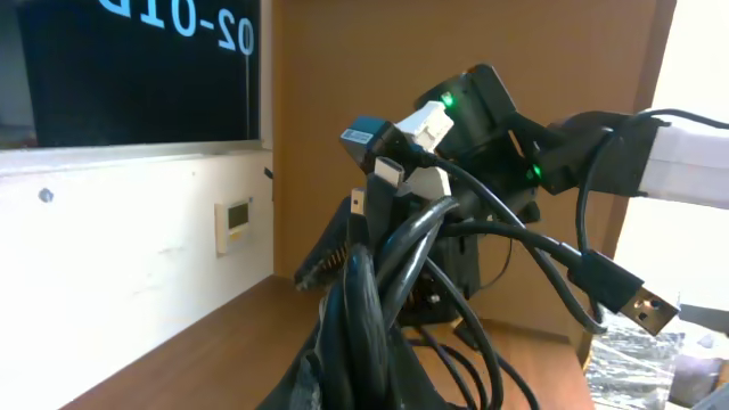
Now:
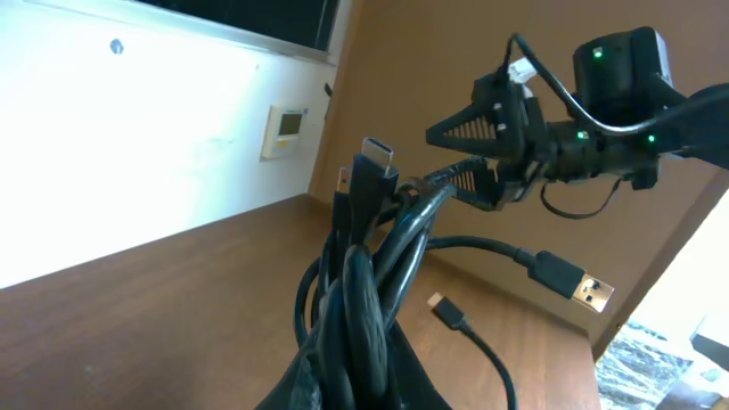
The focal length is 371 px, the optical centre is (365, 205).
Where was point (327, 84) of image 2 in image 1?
[266, 169]
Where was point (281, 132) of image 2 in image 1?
[231, 225]
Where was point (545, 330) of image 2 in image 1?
[528, 349]
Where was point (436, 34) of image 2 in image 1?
[353, 103]
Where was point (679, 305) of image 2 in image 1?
[655, 282]
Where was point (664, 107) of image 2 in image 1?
[534, 143]
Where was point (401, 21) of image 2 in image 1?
[319, 98]
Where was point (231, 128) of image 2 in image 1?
[179, 235]
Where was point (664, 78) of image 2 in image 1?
[523, 118]
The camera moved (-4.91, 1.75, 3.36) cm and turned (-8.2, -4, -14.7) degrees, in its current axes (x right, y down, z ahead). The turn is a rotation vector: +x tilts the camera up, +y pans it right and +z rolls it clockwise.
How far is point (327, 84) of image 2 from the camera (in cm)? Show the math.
Match in image 1: (266, 169)
Lens distortion: small
Corrected for the turn = (266, 169) rotated by (8.2, 4, 14.7) degrees = (310, 95)
Shift in x = 310 - 327 = -17 px
Pixels from centre = 310 - 365 = -55 px
Depth = (focal length * move right - pixels from centre * move ahead) / shift = (371 * (-4.91) - (-55) * 3.36) / (-17) = (-1821.61 - (-184.8)) / (-17) = -1636.81 / (-17) = 96.3 cm
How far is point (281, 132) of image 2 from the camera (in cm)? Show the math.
Match in image 1: (231, 225)
Lens distortion: small
Corrected for the turn = (231, 225) rotated by (8.2, 4, 14.7) degrees = (264, 141)
Shift in x = 264 - 281 = -17 px
Pixels from centre = 264 - 365 = -101 px
Depth = (focal length * move right - pixels from centre * move ahead) / shift = (371 * (-4.91) - (-101) * 3.36) / (-17) = (-1821.61 - (-339.36)) / (-17) = -1482.25 / (-17) = 87.2 cm
